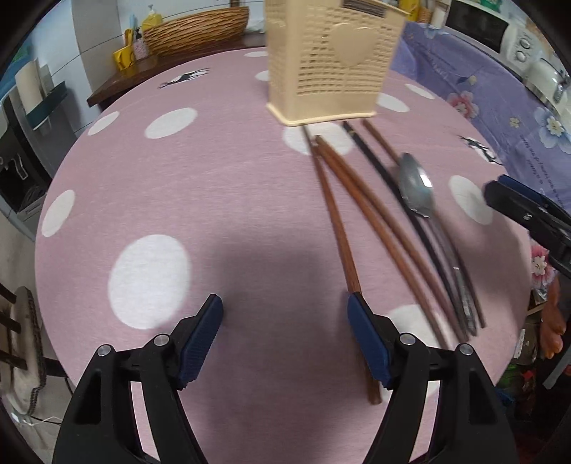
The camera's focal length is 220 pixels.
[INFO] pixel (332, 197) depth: 160 millimeters
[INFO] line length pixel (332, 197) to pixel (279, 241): 53 millimeters
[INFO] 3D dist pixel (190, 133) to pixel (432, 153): 283 millimeters
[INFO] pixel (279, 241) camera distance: 144 millimeters
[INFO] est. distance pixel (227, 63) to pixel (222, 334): 499 millimeters
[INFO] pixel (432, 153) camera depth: 209 millimeters
